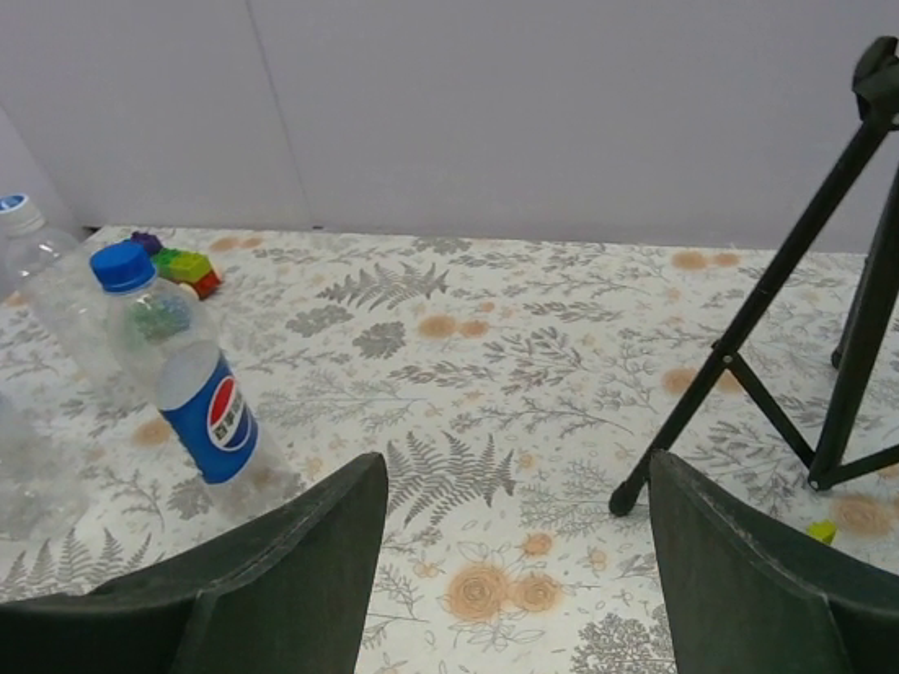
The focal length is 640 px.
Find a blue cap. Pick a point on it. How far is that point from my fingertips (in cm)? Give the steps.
Where the fingertips would meet: at (516, 468), depth: about 14.9 cm
Blue cap: at (121, 265), depth: about 36.2 cm
Forward = object depth - fingertip depth = 36.2 - 14.9 = 21.3 cm
Right of the fingertips: about -22.8 cm
Down from the fingertips: about -8.8 cm
Distance = sqrt(forward^2 + right^2 + down^2) = sqrt(21.3^2 + (-22.8)^2 + (-8.8)^2) = 32.4 cm
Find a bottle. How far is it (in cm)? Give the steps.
Location: (160, 330)
Edges: (150, 400), (224, 359)
Apparent size = sqrt((224 - 150)^2 + (400 - 359)^2) = 85 px
Actual size: about 5.2 cm
Distance from the camera = focal length * actual size / apparent size = 640 * 5.2 / 85 = 39.2 cm
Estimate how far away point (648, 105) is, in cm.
66.9
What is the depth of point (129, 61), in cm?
76.7
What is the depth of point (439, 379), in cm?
61.5
